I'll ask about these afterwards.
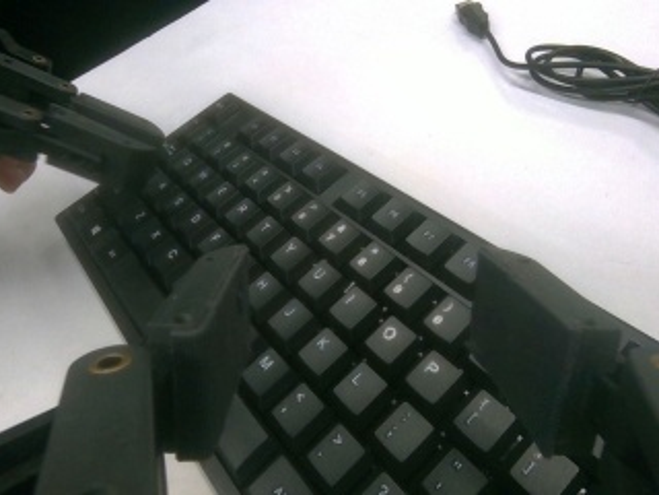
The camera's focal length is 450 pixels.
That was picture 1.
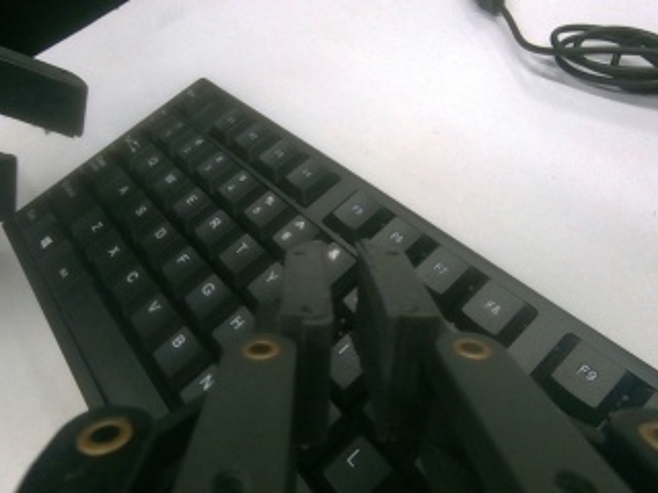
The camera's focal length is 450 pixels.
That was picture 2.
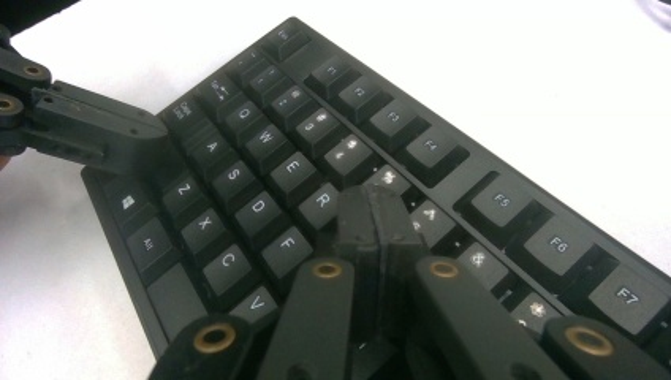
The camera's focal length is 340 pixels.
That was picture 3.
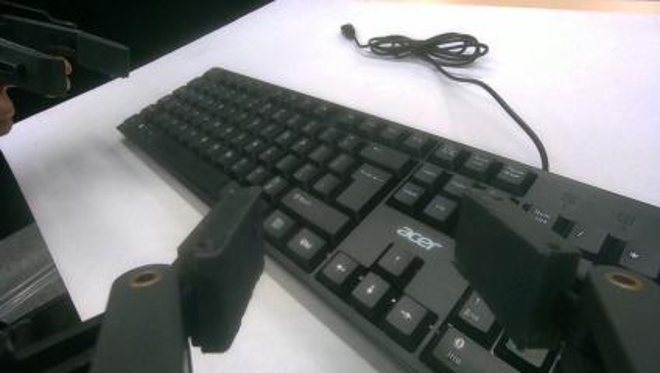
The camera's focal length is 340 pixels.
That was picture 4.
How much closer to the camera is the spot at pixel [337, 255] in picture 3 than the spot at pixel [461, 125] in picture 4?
18 cm
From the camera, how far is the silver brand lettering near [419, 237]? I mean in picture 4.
Approximately 17 cm
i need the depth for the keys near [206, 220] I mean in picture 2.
Approximately 17 cm
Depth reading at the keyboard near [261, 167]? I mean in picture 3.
Approximately 13 cm
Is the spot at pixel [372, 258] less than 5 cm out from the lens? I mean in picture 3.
No
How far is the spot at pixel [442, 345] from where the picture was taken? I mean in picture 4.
Approximately 13 cm
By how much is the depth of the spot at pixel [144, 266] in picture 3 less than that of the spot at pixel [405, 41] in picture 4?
23 cm
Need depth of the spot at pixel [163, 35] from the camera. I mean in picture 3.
Approximately 22 cm
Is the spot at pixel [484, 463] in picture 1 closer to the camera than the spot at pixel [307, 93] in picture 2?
Yes
